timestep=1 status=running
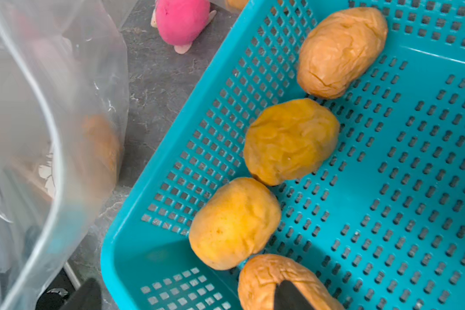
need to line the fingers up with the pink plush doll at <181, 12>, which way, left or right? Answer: left
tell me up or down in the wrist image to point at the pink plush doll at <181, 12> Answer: up
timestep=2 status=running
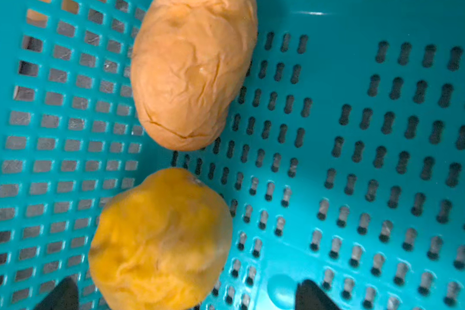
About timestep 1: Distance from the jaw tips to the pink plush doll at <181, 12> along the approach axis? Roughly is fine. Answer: 34 centimeters
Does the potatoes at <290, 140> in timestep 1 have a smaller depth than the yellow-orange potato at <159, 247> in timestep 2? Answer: nope
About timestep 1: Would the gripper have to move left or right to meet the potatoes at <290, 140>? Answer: right
